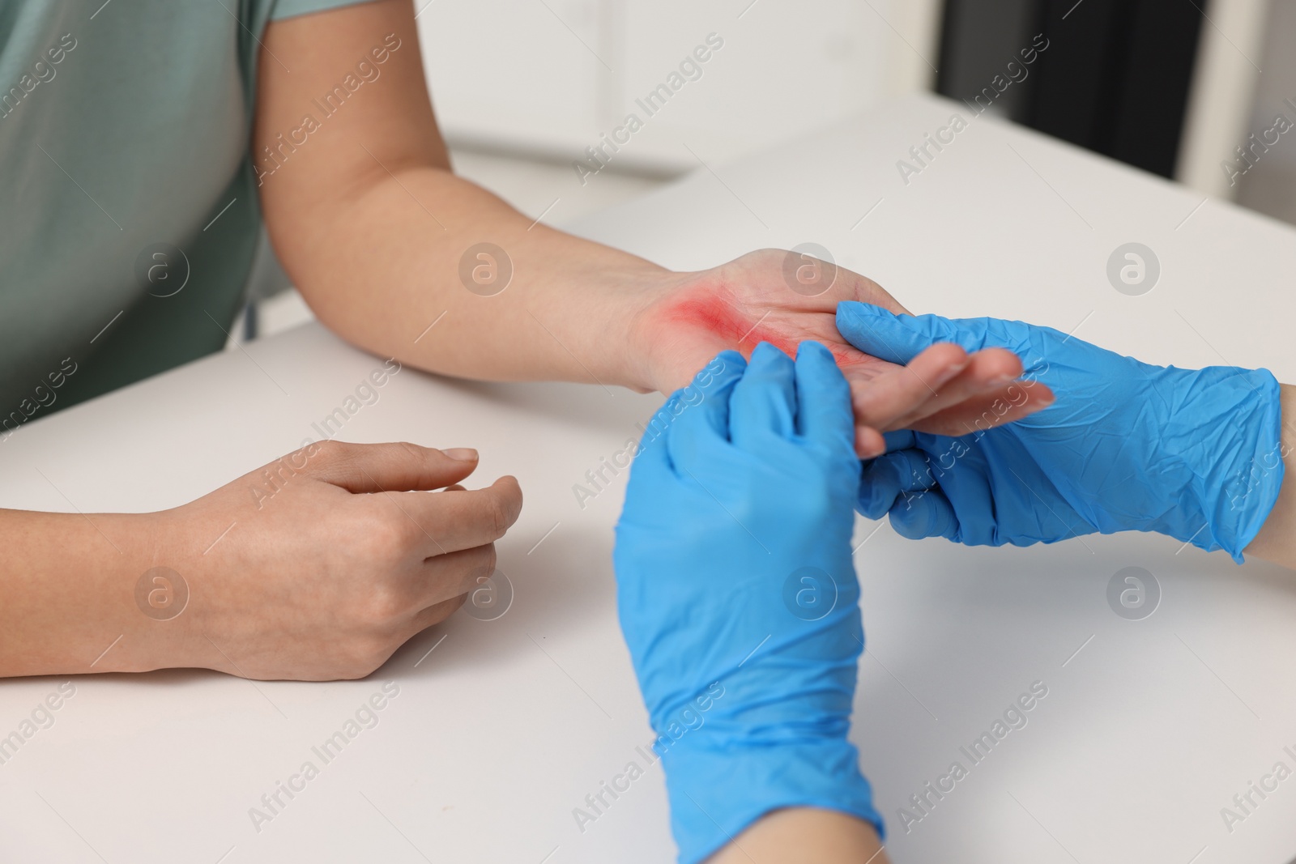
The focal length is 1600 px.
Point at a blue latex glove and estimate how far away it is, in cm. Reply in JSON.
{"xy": [1079, 446], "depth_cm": 66.5}
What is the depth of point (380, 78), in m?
0.802
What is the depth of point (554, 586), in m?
0.675
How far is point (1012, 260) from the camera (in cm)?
86.0
